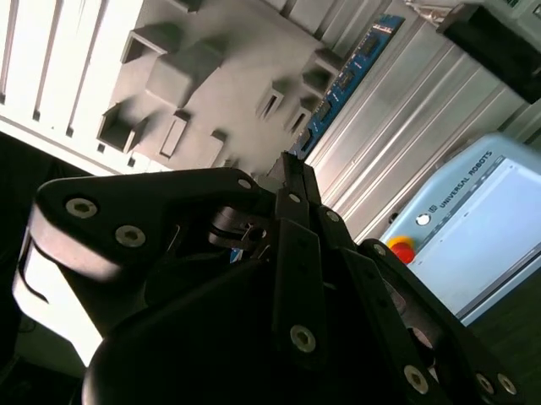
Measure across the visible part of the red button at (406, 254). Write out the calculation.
Physical size ≈ 2.8 cm
Endpoints: (396, 244), (412, 260)
Apparent size = sqrt((412 - 396)^2 + (260 - 244)^2) = 23 px
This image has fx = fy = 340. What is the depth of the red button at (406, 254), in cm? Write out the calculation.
Distance from the camera = focal length * physical size / apparent size = 340 * 2.8 / 23 = 41.4 cm
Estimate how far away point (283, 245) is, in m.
0.093
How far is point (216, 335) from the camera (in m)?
0.066
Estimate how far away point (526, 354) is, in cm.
188.8
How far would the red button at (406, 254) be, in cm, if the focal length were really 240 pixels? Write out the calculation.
Distance from the camera = focal length * physical size / apparent size = 240 * 2.8 / 23 = 29.2 cm
